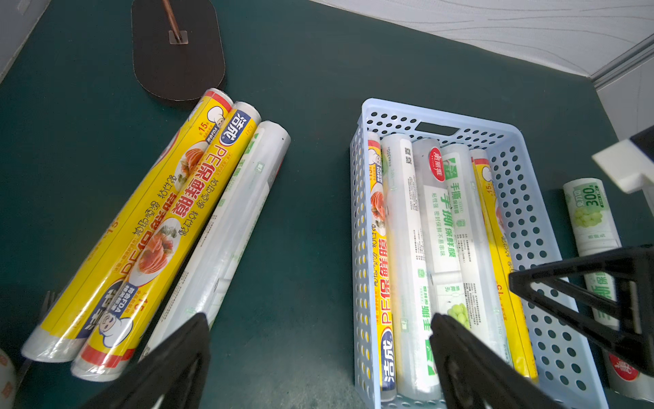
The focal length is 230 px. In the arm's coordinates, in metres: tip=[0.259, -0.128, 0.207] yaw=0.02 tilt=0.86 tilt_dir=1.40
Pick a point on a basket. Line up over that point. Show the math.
Basket: at (569, 377)
Where the gripper would land: (287, 305)
Offset right in the image ≈ 0.315 m
Offset up in the image ≈ -0.070 m
Image right, in the arm's axes = (cos(yaw), sin(yaw)) = (cos(0.02), sin(0.02)) = (1.000, 0.020)
Image up, in the arm's axes = (-sin(yaw), cos(yaw)) = (-0.020, 1.000)
Move = offset right × image right + offset up × image up = 0.315 × (1.000, 0.020) + (-0.070) × (-0.020, 1.000) = (0.316, -0.064) m
Goal = tip + move = (0.259, -0.128) + (0.316, -0.064) = (0.575, -0.192) m
Distance to move = √(0.316² + (-0.064)²) = 0.322 m
Lined up to begin with (within 0.02 m)? 0.322 ≥ 0.02, so no
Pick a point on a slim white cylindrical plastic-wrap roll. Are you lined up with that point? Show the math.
Slim white cylindrical plastic-wrap roll: at (419, 387)
Where the gripper would land: (287, 305)
Offset right in the image ≈ 0.136 m
Offset up in the image ≈ -0.073 m
Image right, in the arm's axes = (cos(yaw), sin(yaw)) = (cos(0.02), sin(0.02)) = (1.000, 0.020)
Image up, in the arm's axes = (-sin(yaw), cos(yaw)) = (-0.020, 1.000)
Move = offset right × image right + offset up × image up = 0.136 × (1.000, 0.020) + (-0.073) × (-0.020, 1.000) = (0.137, -0.070) m
Goal = tip + move = (0.259, -0.128) + (0.137, -0.070) = (0.396, -0.198) m
Distance to move = √(0.137² + (-0.070)²) = 0.154 m
Lined up (within 0.02 m)? 0.154 ≥ 0.02, so no
